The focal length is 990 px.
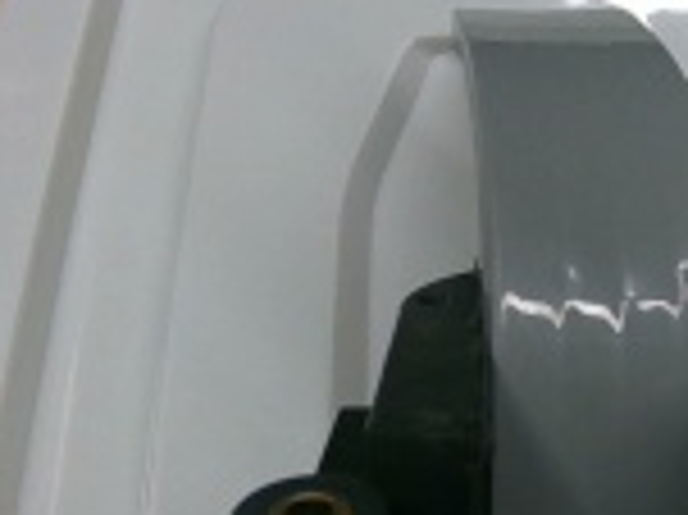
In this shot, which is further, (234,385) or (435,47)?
(435,47)

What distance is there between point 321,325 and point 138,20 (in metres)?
0.071

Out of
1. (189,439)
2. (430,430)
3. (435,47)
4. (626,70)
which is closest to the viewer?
(430,430)

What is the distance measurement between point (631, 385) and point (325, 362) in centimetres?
7.0

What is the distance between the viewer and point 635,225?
83mm

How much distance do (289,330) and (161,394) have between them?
1.9cm

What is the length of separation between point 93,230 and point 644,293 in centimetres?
10.9

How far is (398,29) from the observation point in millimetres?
171

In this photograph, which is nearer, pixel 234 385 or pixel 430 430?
pixel 430 430

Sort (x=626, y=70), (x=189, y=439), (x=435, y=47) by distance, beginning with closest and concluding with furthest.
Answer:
(x=626, y=70), (x=189, y=439), (x=435, y=47)

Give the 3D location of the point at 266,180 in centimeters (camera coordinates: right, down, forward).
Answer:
(-1.2, -1.2, 16.6)

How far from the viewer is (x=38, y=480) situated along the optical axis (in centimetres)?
13.8

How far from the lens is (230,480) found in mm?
132

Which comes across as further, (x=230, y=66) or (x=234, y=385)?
(x=230, y=66)

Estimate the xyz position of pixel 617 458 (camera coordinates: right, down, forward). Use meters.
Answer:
(0.022, 0.016, 0.076)

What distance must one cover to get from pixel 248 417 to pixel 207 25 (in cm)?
7.6

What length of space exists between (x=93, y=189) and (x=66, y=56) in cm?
2.3

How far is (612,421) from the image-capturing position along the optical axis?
7.6cm

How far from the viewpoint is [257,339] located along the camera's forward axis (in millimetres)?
147

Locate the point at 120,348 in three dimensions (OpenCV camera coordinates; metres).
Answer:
(-0.031, 0.013, 0.150)

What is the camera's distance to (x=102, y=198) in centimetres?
17.1

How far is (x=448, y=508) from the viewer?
0.237 feet

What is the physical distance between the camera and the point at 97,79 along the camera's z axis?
17.8 cm
